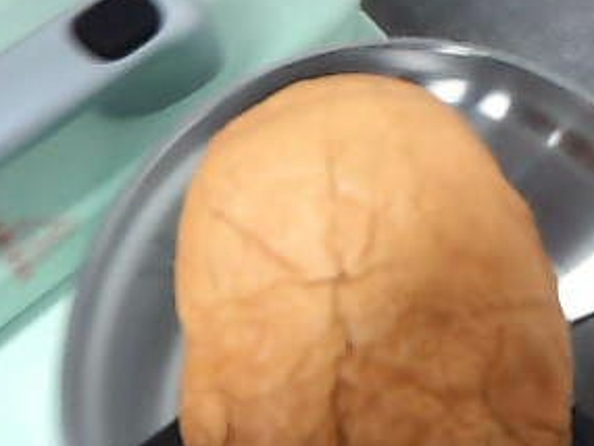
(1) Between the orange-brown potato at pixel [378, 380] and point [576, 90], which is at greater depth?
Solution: Looks like point [576, 90].
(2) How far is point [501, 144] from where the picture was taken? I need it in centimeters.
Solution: Somewhere near 22.4 centimeters.
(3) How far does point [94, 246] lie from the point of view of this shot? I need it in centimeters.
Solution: Around 20.2 centimeters.
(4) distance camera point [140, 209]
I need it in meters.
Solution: The camera is 0.209 meters from point [140, 209].
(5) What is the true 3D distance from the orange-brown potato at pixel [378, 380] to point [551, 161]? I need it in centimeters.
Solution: Estimated: 13.3 centimeters.
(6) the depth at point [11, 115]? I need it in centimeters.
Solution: Maybe 22.5 centimeters.
